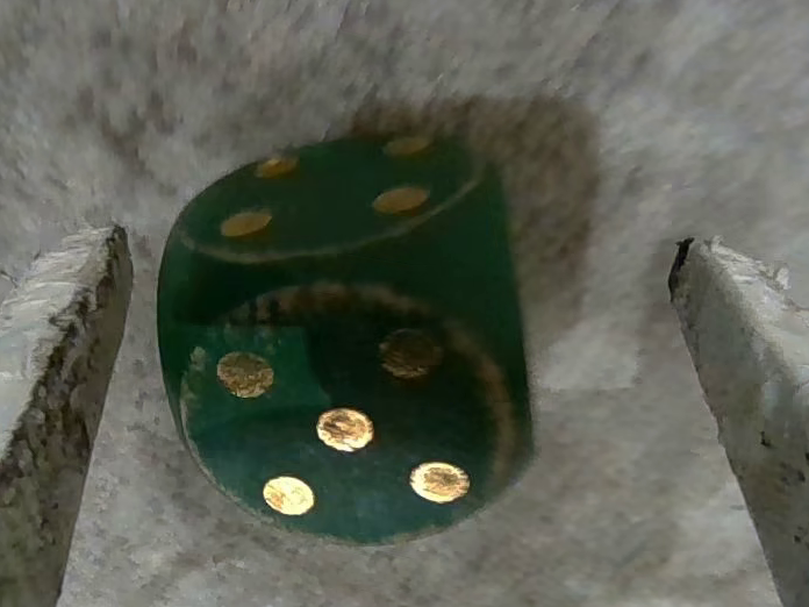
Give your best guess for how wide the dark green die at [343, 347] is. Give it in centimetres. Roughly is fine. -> About 5 centimetres.
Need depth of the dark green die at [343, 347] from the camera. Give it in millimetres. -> About 96 millimetres.
